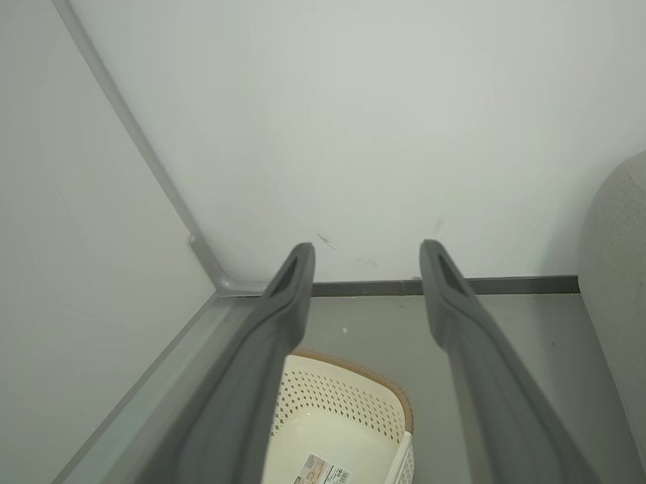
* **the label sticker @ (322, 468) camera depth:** 504 millimeters
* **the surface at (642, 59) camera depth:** 363 millimeters
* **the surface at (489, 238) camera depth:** 587 millimeters
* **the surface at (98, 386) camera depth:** 623 millimeters
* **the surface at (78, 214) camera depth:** 616 millimeters
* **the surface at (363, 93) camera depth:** 514 millimeters
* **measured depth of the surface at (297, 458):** 529 millimeters
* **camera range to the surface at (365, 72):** 495 millimeters
